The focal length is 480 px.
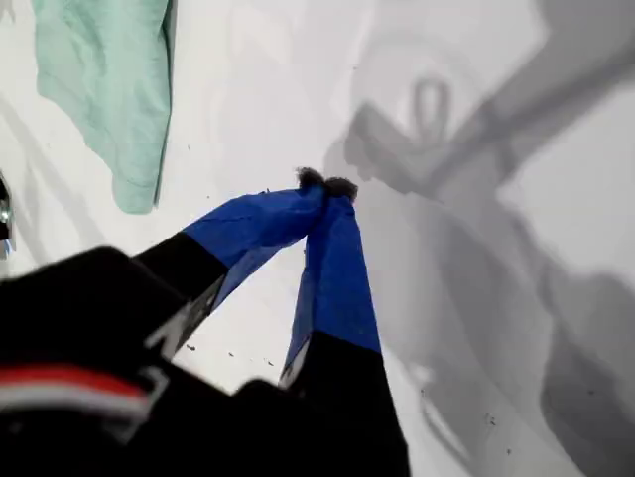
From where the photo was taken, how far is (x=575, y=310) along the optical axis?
129mm

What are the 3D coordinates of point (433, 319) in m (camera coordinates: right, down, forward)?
(0.040, 0.027, 0.163)

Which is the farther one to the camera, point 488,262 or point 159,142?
point 159,142

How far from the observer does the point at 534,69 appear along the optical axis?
118 millimetres

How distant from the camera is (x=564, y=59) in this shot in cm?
11.3

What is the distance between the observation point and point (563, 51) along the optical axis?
113 millimetres

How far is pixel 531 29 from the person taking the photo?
116 mm

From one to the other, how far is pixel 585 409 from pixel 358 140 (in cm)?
10.3

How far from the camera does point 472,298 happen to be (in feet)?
0.491

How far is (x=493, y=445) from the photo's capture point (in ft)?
0.526

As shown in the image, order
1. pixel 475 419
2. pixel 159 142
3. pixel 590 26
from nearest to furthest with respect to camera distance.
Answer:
pixel 590 26 < pixel 475 419 < pixel 159 142

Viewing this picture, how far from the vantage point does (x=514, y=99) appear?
0.123 m

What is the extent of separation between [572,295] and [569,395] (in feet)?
0.099

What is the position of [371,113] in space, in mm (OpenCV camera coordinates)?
(18, -40, 155)

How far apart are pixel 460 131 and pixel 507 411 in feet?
0.287

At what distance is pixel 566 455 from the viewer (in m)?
0.143

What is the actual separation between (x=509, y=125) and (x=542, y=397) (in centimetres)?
7.9

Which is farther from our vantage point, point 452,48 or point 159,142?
point 159,142

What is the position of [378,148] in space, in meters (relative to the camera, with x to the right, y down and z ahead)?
(0.021, -0.029, 0.157)

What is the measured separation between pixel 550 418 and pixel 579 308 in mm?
37

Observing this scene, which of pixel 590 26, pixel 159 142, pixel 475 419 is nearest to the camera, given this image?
pixel 590 26

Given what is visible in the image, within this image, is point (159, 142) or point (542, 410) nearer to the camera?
point (542, 410)
